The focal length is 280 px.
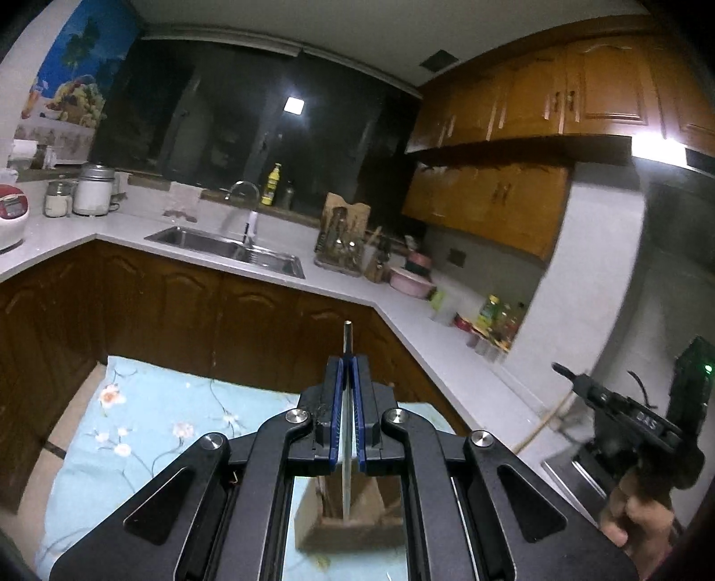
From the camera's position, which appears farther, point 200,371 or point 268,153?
point 268,153

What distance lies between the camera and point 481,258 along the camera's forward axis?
1437mm

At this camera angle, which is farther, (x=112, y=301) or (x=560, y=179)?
(x=112, y=301)

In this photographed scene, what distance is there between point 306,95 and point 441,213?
1.235m

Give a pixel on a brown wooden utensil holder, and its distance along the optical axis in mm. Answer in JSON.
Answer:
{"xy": [352, 527], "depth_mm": 226}

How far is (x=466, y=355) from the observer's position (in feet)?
3.347

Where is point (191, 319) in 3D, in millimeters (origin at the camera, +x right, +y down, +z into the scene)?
(-719, 119, 1152)

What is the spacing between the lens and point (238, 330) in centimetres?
122.9

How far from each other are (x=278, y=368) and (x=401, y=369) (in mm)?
665

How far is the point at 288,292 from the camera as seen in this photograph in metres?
1.227

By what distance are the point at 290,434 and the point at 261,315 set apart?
121.9 centimetres

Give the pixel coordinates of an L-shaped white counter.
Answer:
(402, 313)

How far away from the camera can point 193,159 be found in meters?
1.497

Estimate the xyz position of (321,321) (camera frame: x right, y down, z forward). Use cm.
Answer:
(-10.7, 13.2, 131.4)

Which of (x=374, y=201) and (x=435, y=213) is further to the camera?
(x=374, y=201)

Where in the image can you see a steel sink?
[232, 248]

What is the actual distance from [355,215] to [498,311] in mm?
953

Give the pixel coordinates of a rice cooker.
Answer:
(11, 215)

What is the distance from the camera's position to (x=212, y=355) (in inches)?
48.77

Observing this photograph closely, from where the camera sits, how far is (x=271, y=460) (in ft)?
0.200

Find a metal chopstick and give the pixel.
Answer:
(347,339)

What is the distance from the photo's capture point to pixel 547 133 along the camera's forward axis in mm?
652

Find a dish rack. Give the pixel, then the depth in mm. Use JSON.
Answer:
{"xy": [341, 240], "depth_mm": 1570}
